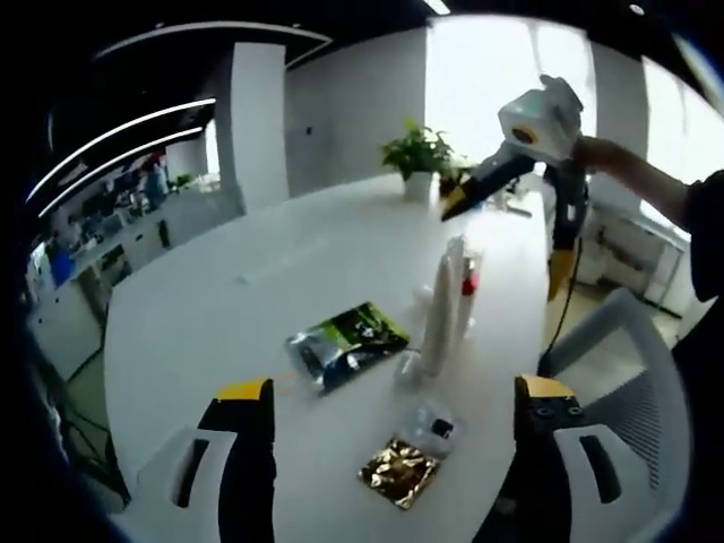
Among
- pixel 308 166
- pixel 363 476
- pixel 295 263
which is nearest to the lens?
pixel 363 476

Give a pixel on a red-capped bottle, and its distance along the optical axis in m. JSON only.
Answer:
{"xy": [466, 289], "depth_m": 0.241}

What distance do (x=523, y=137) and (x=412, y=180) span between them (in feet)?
2.89

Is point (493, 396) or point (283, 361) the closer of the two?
point (493, 396)

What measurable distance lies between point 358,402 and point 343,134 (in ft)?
9.70

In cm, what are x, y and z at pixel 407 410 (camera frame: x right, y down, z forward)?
(2.6, 15.3, 25.0)

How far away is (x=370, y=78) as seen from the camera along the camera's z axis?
6.494 feet

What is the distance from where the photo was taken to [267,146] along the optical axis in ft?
7.16

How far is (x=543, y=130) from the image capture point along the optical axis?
0.442ft

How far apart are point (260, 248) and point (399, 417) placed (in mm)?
601

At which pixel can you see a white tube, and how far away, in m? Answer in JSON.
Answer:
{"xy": [436, 317], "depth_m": 0.207}

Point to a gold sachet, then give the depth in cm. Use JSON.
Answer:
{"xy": [401, 472], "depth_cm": 18.3}

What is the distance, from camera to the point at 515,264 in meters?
0.54

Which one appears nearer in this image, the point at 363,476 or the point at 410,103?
the point at 363,476

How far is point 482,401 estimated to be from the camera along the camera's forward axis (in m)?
0.25

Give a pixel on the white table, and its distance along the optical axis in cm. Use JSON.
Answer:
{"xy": [225, 306], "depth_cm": 40.8}

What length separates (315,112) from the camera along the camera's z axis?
2402 millimetres

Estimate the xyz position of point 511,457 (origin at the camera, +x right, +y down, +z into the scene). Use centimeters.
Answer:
(13.8, 19.5, 18.1)

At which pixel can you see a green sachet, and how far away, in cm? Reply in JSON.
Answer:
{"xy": [345, 343], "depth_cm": 33.6}

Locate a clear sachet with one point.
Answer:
(432,427)

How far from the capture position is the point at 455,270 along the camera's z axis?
0.637ft

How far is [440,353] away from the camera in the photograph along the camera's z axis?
0.765 feet

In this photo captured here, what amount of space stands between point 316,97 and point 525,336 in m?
3.25
